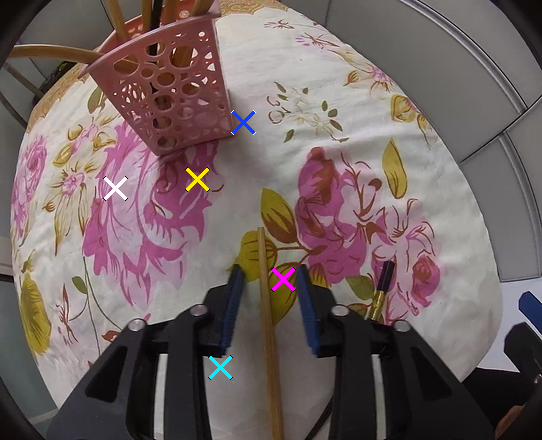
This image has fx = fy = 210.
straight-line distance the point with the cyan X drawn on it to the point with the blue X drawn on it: 181 millimeters
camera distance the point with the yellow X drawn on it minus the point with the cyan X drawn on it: 32 millimeters
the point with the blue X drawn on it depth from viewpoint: 154 millimeters
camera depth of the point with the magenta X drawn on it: 125 millimeters
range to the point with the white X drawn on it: 139 millimeters
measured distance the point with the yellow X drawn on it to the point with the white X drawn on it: 78 millimeters
